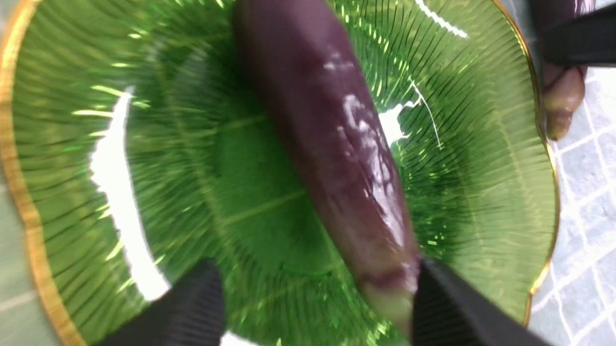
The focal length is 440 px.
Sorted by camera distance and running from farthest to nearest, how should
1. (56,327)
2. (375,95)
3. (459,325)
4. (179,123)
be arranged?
(375,95), (179,123), (56,327), (459,325)

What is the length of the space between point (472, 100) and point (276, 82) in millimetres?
137

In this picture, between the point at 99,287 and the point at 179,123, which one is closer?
the point at 99,287

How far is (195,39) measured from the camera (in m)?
0.187

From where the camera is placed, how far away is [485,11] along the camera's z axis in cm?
24.0

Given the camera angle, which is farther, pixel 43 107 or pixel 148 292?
pixel 148 292

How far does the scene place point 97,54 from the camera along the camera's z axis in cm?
15.6

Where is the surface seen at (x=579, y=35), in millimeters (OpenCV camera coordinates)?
(158, -80, 259)

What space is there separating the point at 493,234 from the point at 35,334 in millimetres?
219

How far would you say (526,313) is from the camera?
0.225 metres

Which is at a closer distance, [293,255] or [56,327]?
[56,327]

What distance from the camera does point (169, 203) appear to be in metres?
0.183

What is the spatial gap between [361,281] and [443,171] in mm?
102

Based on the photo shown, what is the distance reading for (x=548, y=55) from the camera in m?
0.280

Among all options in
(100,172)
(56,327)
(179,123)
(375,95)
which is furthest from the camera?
(375,95)

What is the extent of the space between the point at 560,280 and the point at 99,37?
0.302 meters

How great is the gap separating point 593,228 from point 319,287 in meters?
0.228

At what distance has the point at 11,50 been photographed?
0.134 meters

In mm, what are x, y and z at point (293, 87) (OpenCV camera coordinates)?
(-5, -33, 171)

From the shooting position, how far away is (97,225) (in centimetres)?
15.3

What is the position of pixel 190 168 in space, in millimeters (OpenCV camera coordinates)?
(-50, -2, 191)

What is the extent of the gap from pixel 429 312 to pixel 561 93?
239 millimetres

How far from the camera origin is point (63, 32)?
0.146 metres
